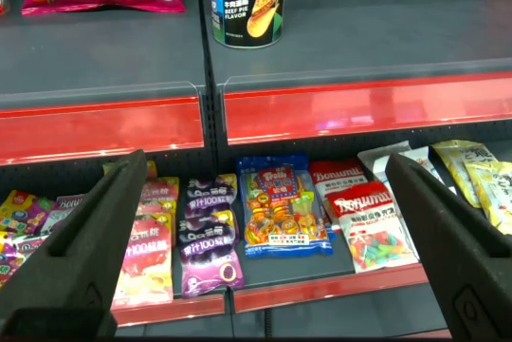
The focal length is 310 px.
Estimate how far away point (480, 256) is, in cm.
7.7
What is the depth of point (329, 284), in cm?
56.9
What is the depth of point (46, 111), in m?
0.223
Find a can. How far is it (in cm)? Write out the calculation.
Location: (246, 19)
Endpoints: (212, 24), (282, 24)
Apparent span = 282 - 212 = 70 px
True span ≈ 6.1 cm
Distance from the camera = focal length * true span / apparent span = 310 * 6.1 / 70 = 27.0 cm
